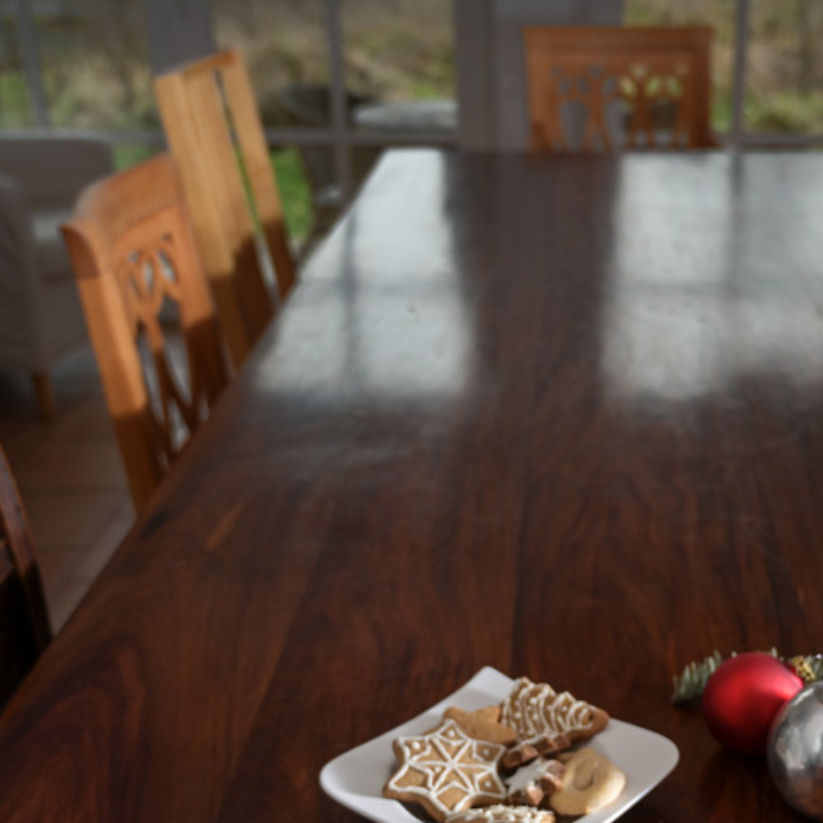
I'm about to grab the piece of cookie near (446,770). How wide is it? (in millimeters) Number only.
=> 55
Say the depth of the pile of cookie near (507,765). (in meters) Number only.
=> 0.938
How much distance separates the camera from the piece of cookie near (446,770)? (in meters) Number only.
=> 0.926
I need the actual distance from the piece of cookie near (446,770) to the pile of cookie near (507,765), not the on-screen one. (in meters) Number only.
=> 0.034
